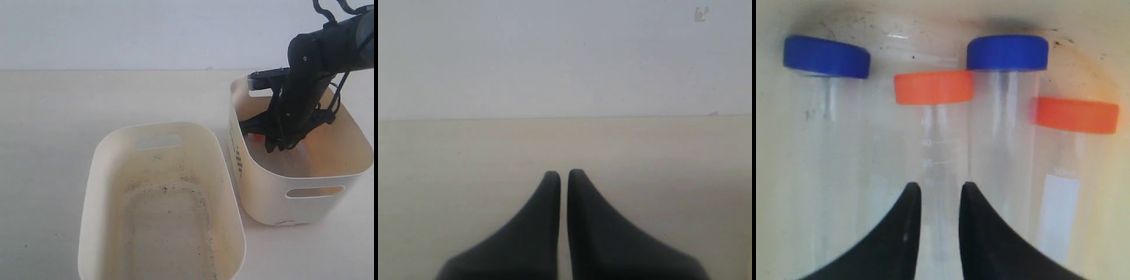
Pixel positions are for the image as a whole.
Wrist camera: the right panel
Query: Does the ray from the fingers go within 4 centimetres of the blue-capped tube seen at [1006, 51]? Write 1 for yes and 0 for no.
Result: 0
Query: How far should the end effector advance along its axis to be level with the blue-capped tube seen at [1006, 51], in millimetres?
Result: 12 millimetres in the pointing direction.
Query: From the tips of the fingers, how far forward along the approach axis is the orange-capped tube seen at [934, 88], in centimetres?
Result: 1.3 centimetres in the pointing direction.
